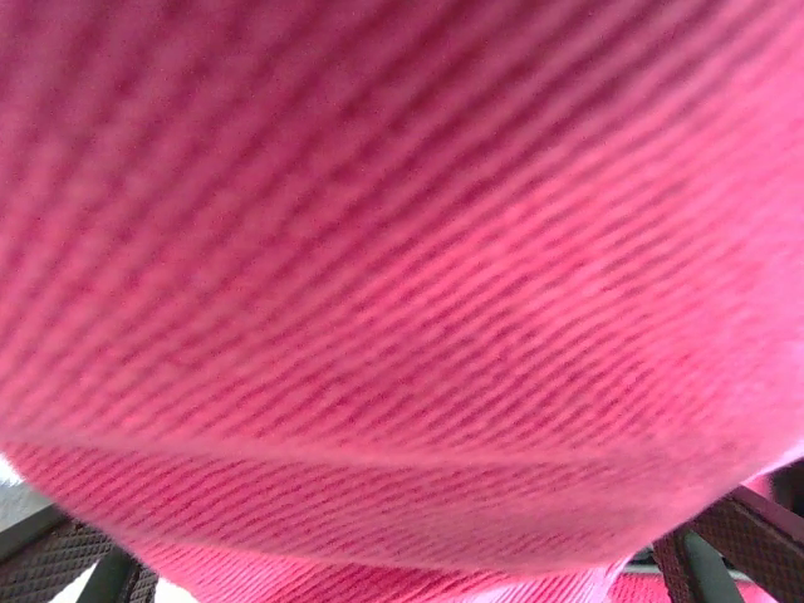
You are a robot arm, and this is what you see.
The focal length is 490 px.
### How far from the tips of my gripper is the ribbed pink fabric near (400, 298)?
about 5.8 cm

